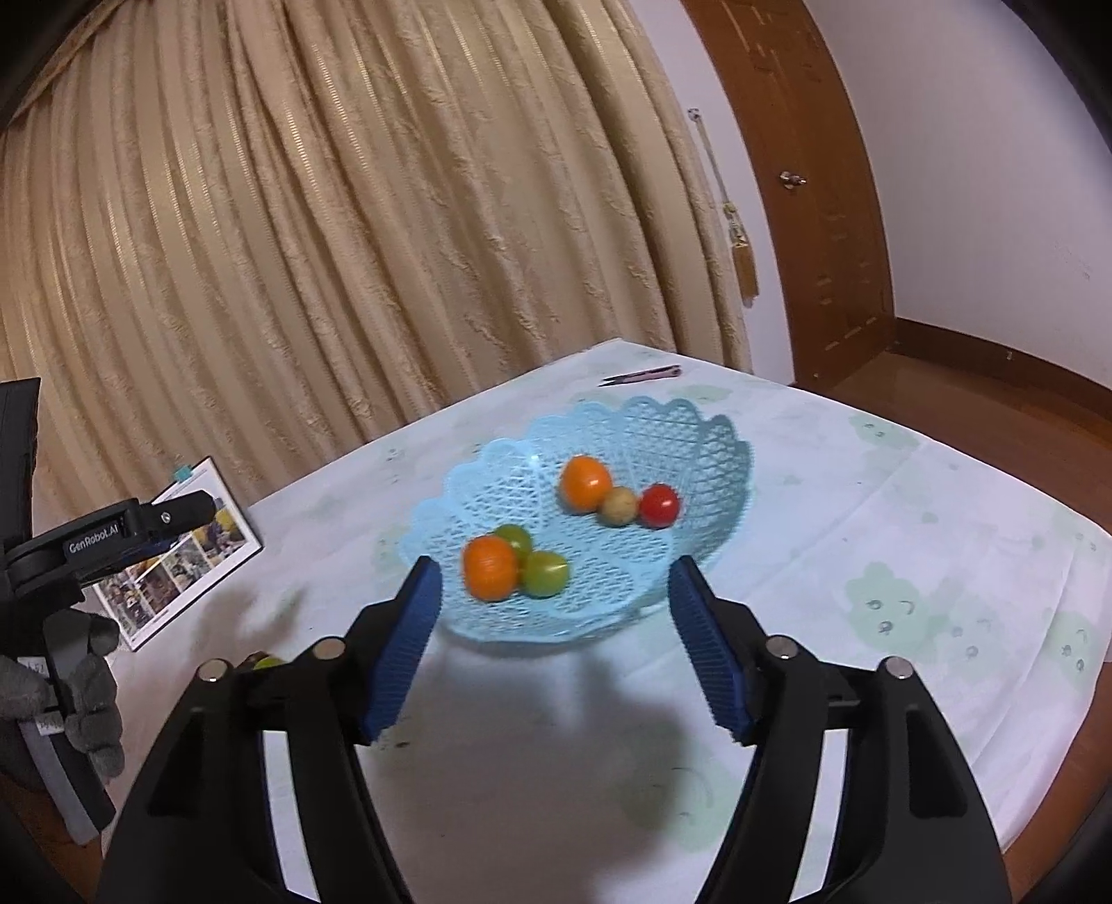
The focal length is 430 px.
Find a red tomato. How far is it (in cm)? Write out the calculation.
Pixel: (658, 504)
Opposite edges: (657, 529), (661, 483)
Apparent size = sqrt((661 - 657)^2 + (529 - 483)^2) = 46 px
Physical size ≈ 2.8 cm
Depth = focal length * physical size / apparent size = 430 * 2.8 / 46 = 26.2 cm
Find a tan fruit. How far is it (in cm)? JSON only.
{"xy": [618, 506], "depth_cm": 26.6}
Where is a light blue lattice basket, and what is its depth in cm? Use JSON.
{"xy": [701, 444], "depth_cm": 26.2}
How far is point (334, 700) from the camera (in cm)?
6.1
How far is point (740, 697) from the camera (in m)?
0.065
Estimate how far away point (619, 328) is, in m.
1.068
